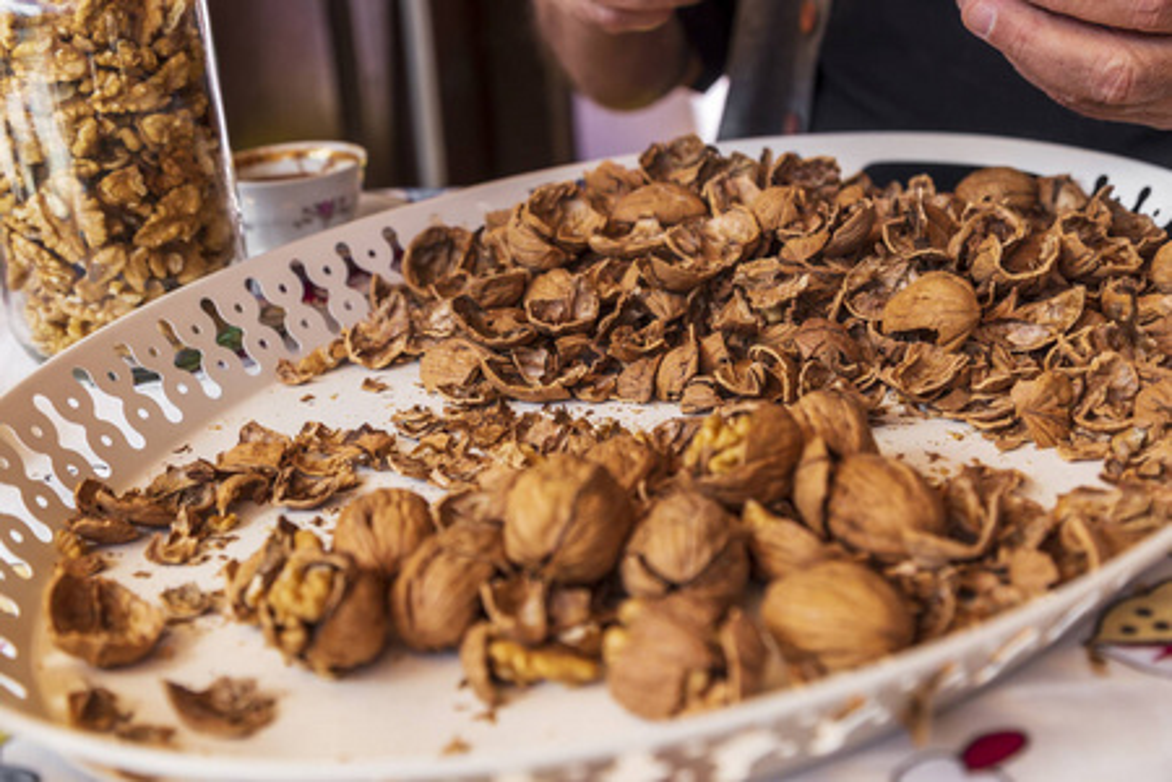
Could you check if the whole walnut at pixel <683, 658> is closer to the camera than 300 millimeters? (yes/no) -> No
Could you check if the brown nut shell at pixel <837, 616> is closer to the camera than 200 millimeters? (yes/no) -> No
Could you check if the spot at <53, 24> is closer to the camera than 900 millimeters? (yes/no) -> Yes
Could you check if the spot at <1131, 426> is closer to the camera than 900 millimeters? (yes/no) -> Yes
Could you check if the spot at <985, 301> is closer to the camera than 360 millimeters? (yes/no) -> No
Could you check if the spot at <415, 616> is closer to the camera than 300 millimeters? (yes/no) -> No
